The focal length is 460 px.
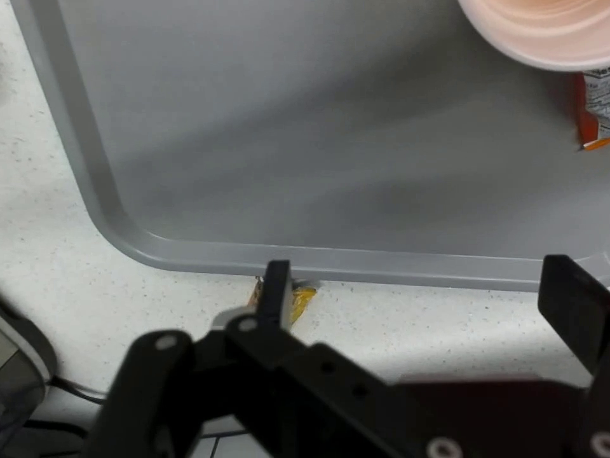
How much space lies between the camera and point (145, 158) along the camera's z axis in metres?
0.343

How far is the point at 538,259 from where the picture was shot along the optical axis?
343 millimetres

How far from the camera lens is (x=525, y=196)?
314 millimetres

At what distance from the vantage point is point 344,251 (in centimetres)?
36.3

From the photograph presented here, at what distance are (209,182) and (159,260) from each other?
8.1 cm

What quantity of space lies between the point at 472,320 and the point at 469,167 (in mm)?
148

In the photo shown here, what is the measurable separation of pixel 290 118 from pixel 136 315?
256 millimetres

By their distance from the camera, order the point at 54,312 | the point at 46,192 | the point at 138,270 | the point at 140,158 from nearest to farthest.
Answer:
the point at 140,158, the point at 46,192, the point at 138,270, the point at 54,312

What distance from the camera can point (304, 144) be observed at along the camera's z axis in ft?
1.041

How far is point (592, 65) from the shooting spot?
152mm

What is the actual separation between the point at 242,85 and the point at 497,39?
18.4cm

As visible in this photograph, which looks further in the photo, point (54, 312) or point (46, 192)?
point (54, 312)

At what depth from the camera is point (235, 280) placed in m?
0.403

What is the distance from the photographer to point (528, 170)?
0.994 ft

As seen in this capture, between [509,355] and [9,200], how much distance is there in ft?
1.452

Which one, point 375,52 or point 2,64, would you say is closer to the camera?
point 375,52

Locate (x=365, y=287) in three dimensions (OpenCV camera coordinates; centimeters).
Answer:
(5.1, 4.9, 38.7)

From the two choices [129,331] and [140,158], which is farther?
[129,331]

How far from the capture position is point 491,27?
151 millimetres

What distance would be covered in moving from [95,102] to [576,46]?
0.290 m

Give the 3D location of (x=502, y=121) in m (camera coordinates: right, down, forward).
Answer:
(0.125, -0.068, 0.287)

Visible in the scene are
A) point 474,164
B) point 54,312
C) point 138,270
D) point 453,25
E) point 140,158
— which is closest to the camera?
point 453,25

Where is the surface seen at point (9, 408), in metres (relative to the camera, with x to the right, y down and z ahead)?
(-0.272, 0.165, 0.445)
